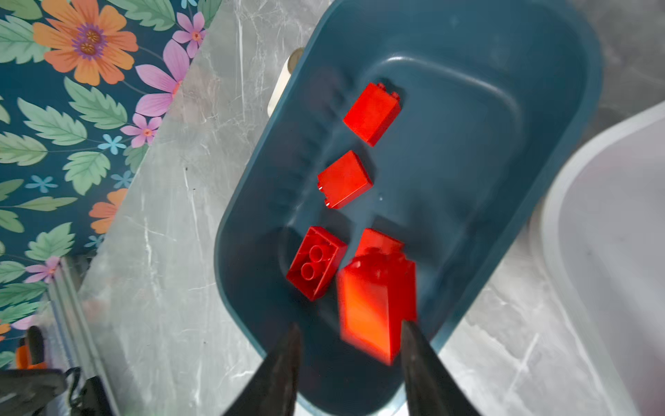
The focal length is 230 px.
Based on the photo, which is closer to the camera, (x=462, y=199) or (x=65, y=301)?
(x=462, y=199)

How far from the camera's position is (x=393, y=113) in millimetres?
189

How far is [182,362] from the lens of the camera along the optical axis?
27.2 cm

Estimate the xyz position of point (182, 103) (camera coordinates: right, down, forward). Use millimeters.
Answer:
(-224, -132, 329)

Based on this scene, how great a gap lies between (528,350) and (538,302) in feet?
0.097

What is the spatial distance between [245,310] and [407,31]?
0.239m

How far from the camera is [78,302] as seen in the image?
0.376 m

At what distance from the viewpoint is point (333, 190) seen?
0.199 metres

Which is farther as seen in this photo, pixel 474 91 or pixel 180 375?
pixel 180 375

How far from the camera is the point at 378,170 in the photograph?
199mm

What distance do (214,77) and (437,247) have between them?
33.0cm

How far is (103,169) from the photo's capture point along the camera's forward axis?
1.236 feet

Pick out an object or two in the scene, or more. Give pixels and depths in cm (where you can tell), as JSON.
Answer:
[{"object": "blurred red brick", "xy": [375, 306]}, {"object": "dark teal bin", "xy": [540, 108], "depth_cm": 13.9}]

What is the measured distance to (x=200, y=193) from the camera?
0.291 meters

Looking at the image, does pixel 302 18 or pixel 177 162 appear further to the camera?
pixel 177 162

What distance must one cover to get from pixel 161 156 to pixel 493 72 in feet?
1.319

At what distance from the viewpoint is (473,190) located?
0.168 meters

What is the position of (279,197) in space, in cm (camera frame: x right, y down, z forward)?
(-5.3, -0.5, 20.4)
